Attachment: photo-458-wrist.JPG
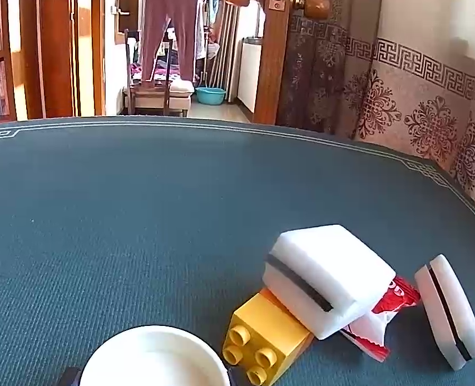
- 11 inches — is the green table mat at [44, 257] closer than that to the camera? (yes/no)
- yes
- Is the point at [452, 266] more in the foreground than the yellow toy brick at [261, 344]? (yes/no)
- no
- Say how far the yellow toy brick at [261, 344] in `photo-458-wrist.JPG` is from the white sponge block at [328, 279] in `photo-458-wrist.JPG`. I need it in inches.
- 1.6 inches
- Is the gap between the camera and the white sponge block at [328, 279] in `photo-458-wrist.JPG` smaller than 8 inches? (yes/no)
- yes
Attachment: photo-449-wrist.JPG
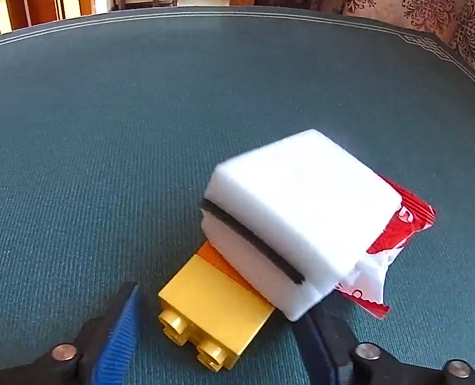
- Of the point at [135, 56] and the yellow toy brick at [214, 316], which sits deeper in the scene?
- the point at [135, 56]
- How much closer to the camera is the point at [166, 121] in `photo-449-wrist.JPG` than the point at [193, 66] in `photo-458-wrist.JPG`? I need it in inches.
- 92.6 inches
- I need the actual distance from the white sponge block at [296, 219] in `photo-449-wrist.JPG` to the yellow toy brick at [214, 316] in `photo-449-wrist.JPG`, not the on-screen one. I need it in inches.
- 1.6 inches
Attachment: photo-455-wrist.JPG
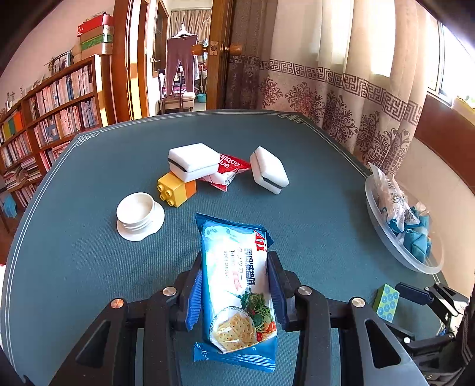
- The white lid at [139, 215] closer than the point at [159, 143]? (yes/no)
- yes
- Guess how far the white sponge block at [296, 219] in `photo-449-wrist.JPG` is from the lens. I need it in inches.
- 3.3 inches
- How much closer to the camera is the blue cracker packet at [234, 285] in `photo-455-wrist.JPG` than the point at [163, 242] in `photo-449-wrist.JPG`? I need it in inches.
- 1.7 inches
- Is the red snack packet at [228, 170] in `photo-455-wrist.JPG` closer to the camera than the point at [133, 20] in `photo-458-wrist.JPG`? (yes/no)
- yes
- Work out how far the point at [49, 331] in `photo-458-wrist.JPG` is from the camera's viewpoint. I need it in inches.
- 5.9 inches
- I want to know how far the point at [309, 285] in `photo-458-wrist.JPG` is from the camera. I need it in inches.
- 5.6 inches
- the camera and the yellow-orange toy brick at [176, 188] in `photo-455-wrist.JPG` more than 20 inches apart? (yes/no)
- no
